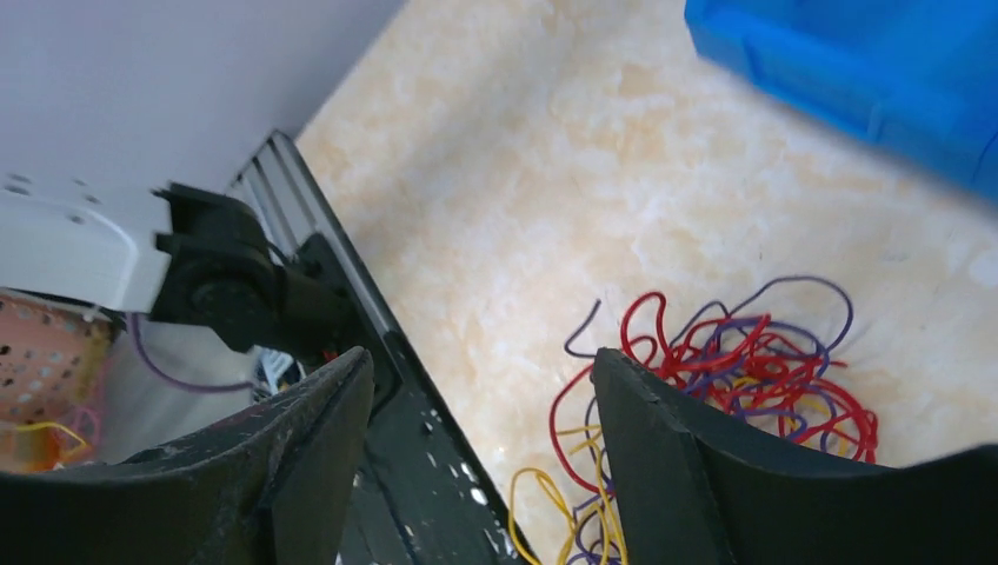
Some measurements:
Query: What lateral offset do the fingertips have to make up to be aligned with the blue bin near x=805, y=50, in cm?
Result: 14 centimeters to the right
Query: Determine if the end effector, advanced 10 centimeters along its pointing direction, would still be short of the blue bin.
Result: yes
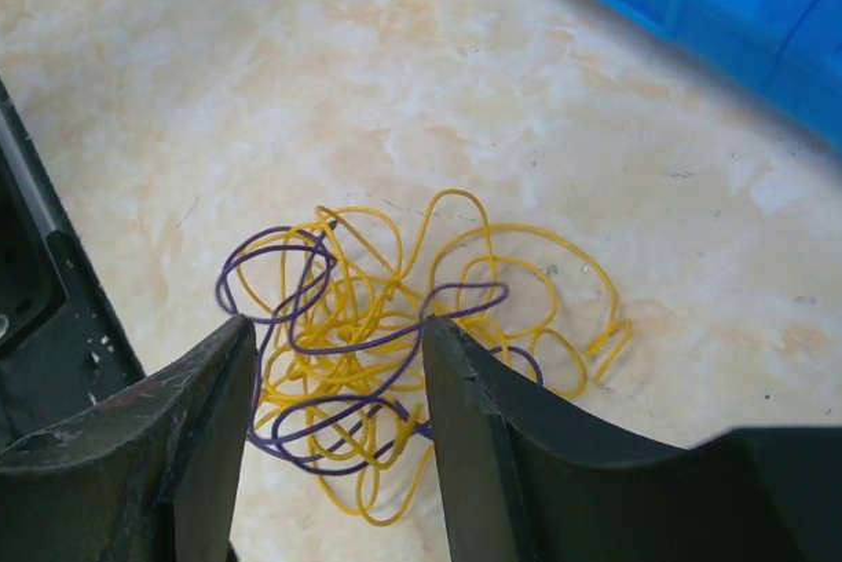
Query: What lateral offset do the fingertips have to make up to be aligned with the blue bin near x=822, y=33, in cm?
Result: 14 centimeters to the right
Query: Determine if the end effector, advanced 20 centimeters along its pointing direction, would still be short of the blue bin near x=822, y=33.
Result: no
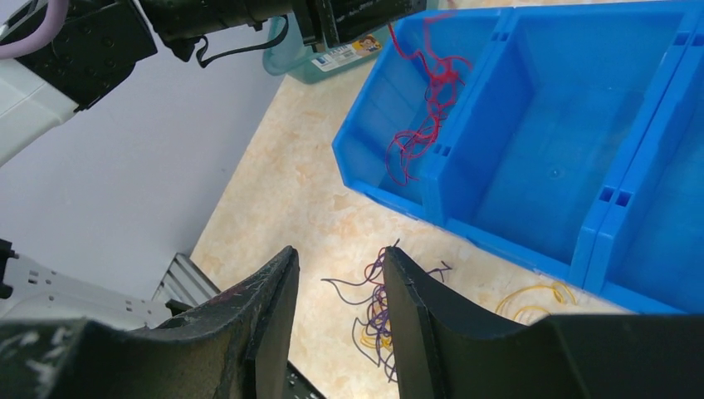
Query: What lateral offset do the fingertips have to make up to be aligned with the blue bin near x=646, y=269, in cm?
Result: 27 centimeters to the right
Query: Determine if the end effector, advanced 11 centimeters along its pointing direction, would still be short of the blue bin near x=646, y=269.
Result: no
